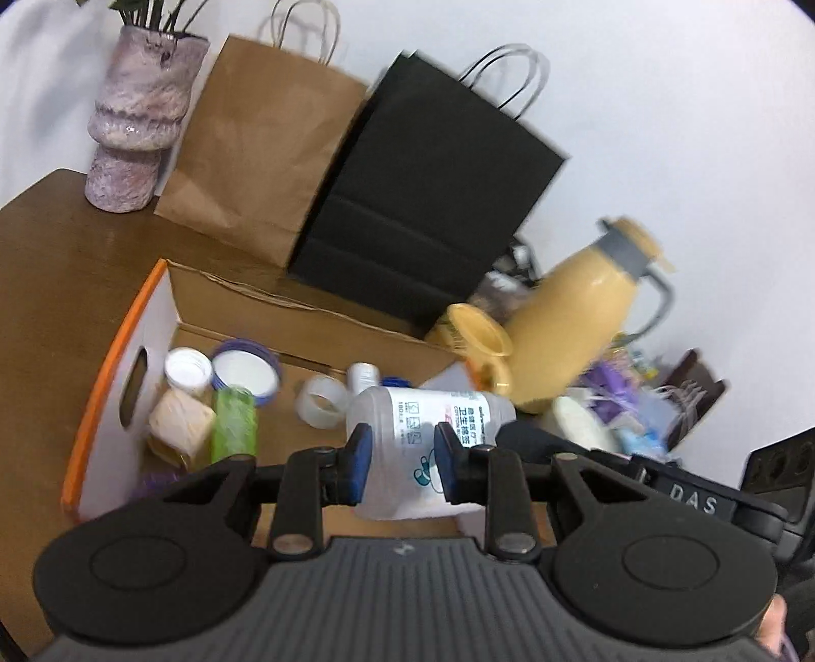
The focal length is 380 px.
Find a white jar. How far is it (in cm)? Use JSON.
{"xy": [403, 488], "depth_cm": 14.9}
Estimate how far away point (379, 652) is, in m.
0.036
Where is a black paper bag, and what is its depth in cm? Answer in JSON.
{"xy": [431, 185], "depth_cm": 44.1}
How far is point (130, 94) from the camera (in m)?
0.268
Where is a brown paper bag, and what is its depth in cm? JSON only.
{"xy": [270, 120], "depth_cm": 38.8}
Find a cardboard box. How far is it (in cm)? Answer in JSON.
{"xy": [182, 306], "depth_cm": 30.0}
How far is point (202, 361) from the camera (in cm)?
28.5
